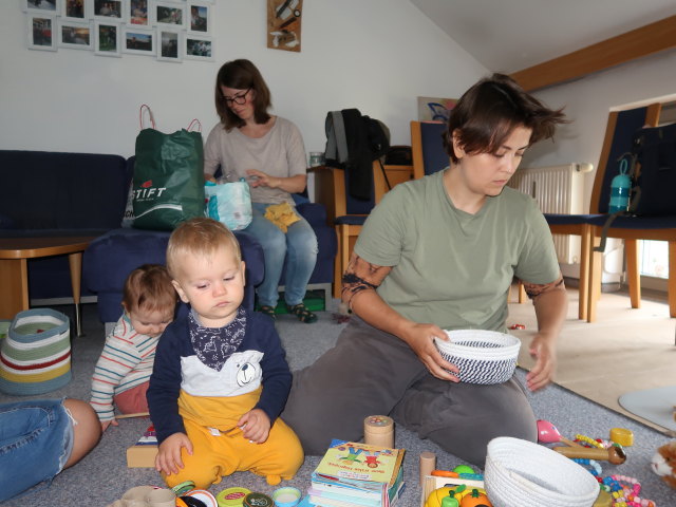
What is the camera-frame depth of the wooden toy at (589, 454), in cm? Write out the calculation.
Edge pixels: (552, 448), (626, 458)
Real size parallel to the image plane ≈ 15.9 cm
Apparent size = √((626 − 552)² + (458 − 448)²) = 75 px
Focal length ≈ 500 px
Distance = focal length × real size ÷ apparent size = 500 × 15.9 ÷ 75 = 106.0 cm
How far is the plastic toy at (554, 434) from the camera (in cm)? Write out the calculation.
Edge pixels: (538, 439), (579, 444)
Real size parallel to the image plane ≈ 9.7 cm
Apparent size = √((579 − 538)² + (444 − 439)²) = 41 px
Distance = focal length × real size ÷ apparent size = 500 × 9.7 ÷ 41 = 118.3 cm
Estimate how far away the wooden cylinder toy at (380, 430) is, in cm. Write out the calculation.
Edge pixels: (379, 415), (379, 447)
Real size parallel to the image plane ≈ 6.4 cm
Apparent size = 447 − 415 = 32 px
Distance = focal length × real size ÷ apparent size = 500 × 6.4 ÷ 32 = 100.0 cm
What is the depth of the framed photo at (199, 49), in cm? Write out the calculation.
Edge pixels: (185, 48), (213, 48)
Real size parallel to the image plane ≈ 18.2 cm
Apparent size = 213 − 185 = 28 px
Distance = focal length × real size ÷ apparent size = 500 × 18.2 ÷ 28 = 325.0 cm
